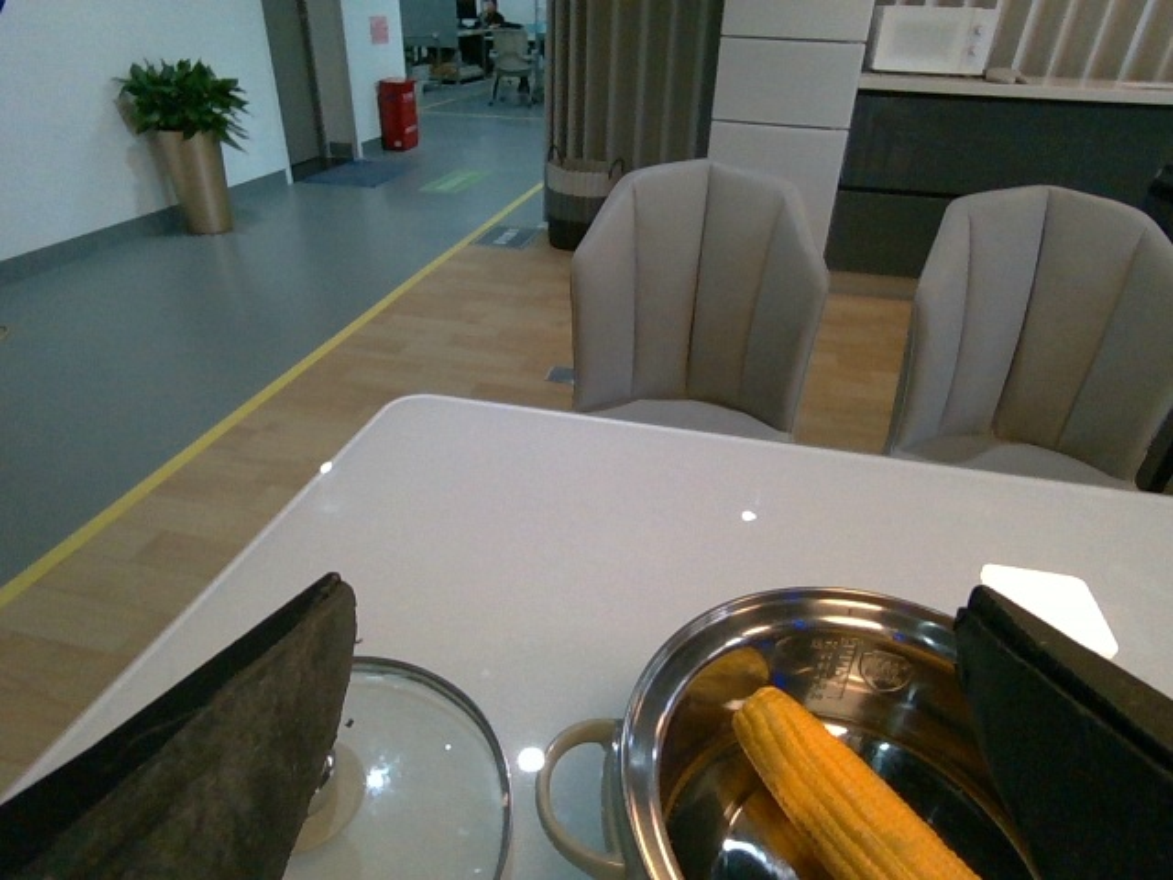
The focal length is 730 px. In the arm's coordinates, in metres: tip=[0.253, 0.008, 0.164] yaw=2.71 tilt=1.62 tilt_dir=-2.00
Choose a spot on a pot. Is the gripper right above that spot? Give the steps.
Pot: pixel (866, 659)
Where the gripper would land: below the image
Error right in the image ≈ 0.149 m
Error up in the image ≈ 0.216 m
Image right, in the arm's axes = (cos(yaw), sin(yaw)) = (cos(2.71), sin(2.71)) = (-0.908, 0.418)
Image up, in the arm's axes = (-sin(yaw), cos(yaw)) = (-0.418, -0.908)
Move = error right * image right + error up * image up = 0.149 * (-0.908, 0.418) + 0.216 * (-0.418, -0.908) = (-0.226, -0.134) m
Target = tip + move = (0.253, 0.008) + (-0.226, -0.134) = (0.027, -0.126) m
Length of the move = sqrt((-0.226)^2 + (-0.134)^2) = 0.263 m
Lined up (within 0.02 m)? 0.263 >= 0.02, so no
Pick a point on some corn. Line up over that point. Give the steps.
Corn: pixel (866, 835)
Where the gripper would land: below the image
Error right in the image ≈ 0.125 m
Error up in the image ≈ 0.132 m
Image right, in the arm's axes = (cos(yaw), sin(yaw)) = (cos(2.71), sin(2.71)) = (-0.908, 0.418)
Image up, in the arm's axes = (-sin(yaw), cos(yaw)) = (-0.418, -0.908)
Move = error right * image right + error up * image up = 0.125 * (-0.908, 0.418) + 0.132 * (-0.418, -0.908) = (-0.169, -0.068) m
Target = tip + move = (0.253, 0.008) + (-0.169, -0.068) = (0.084, -0.060) m
Length of the move = sqrt((-0.169)^2 + (-0.068)^2) = 0.182 m
Lined up to begin with (within 0.02 m)? 0.182 >= 0.02, so no
